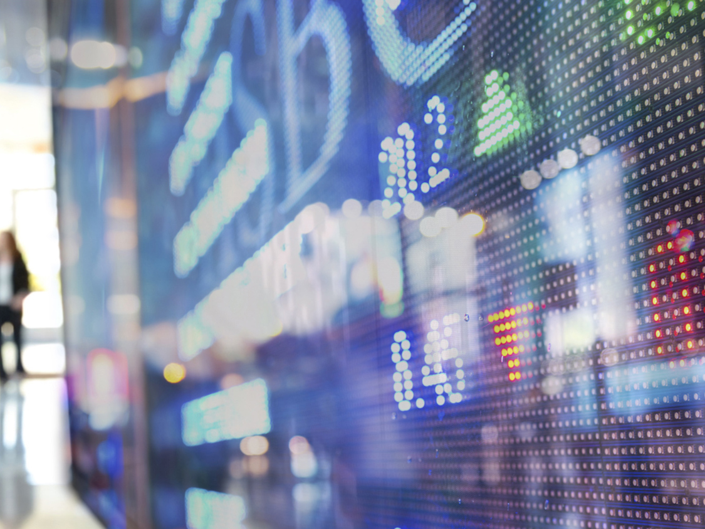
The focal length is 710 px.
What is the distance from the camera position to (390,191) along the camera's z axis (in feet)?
3.76

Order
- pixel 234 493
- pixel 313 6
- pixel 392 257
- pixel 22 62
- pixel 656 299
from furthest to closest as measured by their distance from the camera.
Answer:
pixel 22 62 → pixel 234 493 → pixel 313 6 → pixel 392 257 → pixel 656 299

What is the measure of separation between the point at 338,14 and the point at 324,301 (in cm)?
54

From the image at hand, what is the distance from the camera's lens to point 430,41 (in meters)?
1.02

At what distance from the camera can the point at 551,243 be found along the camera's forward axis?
0.81 metres

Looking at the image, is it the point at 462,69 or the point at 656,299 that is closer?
the point at 656,299

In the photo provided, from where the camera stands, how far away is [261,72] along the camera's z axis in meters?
1.71

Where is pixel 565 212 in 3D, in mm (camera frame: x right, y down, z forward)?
(234, -57, 782)

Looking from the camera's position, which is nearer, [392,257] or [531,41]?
[531,41]

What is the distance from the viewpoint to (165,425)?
2748 millimetres

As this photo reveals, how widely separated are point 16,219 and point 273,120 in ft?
54.2

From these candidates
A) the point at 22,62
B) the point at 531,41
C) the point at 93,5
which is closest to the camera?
the point at 531,41

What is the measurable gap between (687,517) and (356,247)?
729mm

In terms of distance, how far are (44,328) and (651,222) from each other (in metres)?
16.8

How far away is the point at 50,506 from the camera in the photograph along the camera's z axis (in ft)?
11.2

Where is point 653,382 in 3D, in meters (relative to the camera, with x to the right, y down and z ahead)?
(0.29, 0.11, 0.68)

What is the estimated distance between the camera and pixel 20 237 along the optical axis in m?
16.4

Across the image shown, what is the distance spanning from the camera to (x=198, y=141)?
2.28m

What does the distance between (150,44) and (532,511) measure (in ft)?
8.03

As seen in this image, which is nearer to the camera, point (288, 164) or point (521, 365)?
point (521, 365)

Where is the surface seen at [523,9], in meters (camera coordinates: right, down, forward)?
(0.20, -0.30, 0.83)

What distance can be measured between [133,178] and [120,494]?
1.22 meters

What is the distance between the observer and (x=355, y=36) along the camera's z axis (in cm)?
123
